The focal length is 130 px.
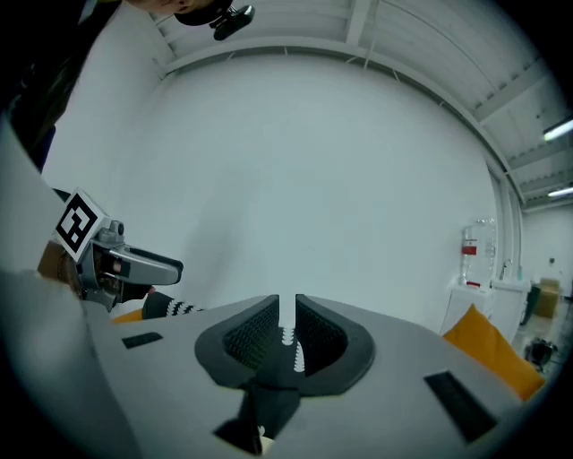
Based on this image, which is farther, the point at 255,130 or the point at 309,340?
the point at 255,130

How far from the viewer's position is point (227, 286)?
564mm

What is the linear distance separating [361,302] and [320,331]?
2.070 ft

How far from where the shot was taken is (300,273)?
56.2 cm

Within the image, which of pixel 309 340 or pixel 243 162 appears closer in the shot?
pixel 309 340

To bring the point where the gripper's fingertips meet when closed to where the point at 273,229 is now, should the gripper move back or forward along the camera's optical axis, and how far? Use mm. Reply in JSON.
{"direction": "forward", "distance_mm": 476}

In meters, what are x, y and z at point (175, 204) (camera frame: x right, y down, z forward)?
(-0.606, -0.130, 0.607)

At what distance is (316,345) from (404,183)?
0.86 metres

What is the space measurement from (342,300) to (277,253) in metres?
0.37

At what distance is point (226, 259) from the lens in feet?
1.89

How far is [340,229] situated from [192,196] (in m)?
0.74

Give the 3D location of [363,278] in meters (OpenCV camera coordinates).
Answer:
(0.348, 0.226, 0.550)

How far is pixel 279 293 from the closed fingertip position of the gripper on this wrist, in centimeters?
50.5

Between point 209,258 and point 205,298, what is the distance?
0.677ft

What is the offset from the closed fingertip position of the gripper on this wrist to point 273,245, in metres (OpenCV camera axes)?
(-0.054, 0.017, 0.470)

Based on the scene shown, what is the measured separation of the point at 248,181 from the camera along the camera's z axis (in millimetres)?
605

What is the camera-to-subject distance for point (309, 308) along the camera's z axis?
3.42 inches

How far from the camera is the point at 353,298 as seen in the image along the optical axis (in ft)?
1.78

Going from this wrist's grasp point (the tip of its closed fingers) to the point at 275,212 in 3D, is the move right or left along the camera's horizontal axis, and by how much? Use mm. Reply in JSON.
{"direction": "left", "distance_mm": 47}

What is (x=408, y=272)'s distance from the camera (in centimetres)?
54.2

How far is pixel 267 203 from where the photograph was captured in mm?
593

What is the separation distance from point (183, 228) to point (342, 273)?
0.81m

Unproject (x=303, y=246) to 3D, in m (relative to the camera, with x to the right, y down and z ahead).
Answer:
(0.070, 0.074, 0.572)

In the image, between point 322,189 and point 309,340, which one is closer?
point 309,340

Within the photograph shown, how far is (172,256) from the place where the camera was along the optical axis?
0.58m
